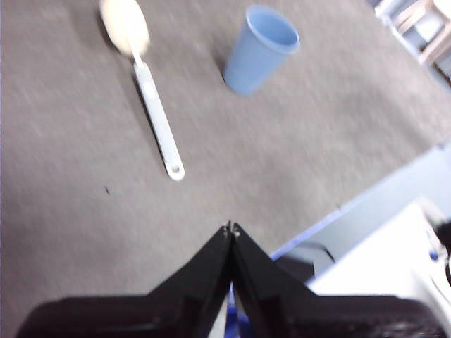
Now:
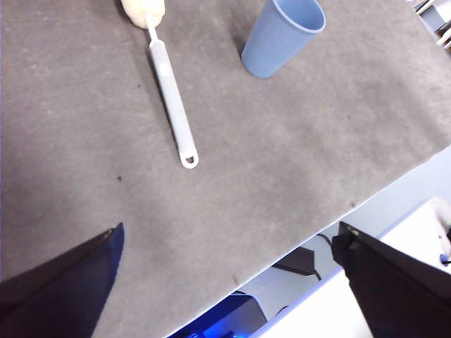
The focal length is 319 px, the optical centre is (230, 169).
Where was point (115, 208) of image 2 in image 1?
[103, 218]
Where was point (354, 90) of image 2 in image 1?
[334, 102]
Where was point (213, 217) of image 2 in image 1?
[200, 225]
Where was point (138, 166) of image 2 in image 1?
[125, 178]
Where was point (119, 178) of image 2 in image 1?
[107, 190]
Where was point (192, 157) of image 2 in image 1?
[178, 169]
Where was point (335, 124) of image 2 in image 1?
[318, 133]
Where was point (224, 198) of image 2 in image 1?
[211, 206]
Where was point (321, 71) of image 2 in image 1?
[301, 86]
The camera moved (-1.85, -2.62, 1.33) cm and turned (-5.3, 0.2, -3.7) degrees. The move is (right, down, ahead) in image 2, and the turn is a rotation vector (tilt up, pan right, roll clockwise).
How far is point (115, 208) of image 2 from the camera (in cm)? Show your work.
In image 1: (103, 218)
Lens distortion: small
Corrected for the turn = (103, 218) rotated by (5.3, -0.2, 3.7) degrees = (101, 180)
Disparity in y = 180 − 208 = -28 px
Pixels from centre = 180 − 169 = 11 px
Depth = (focal length × move down − pixels from centre × move ahead) / disparity = (319 × (-2.62) − 11 × 1.33) / (-28) = (-835.78 − 14.63) / (-28) = -850.41 / (-28) = 30.4 cm
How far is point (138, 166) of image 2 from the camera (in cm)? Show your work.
In image 1: (125, 178)
Lens distortion: small
Corrected for the turn = (125, 178) rotated by (5.3, -0.2, 3.7) degrees = (124, 142)
Disparity in y = 142 − 166 = -24 px
Pixels from centre = 142 − 169 = -27 px
Depth = (focal length × move down − pixels from centre × move ahead) / disparity = (319 × (-2.62) − (-27) × 1.33) / (-24) = (-835.78 − (-35.91)) / (-24) = -799.87 / (-24) = 33.3 cm
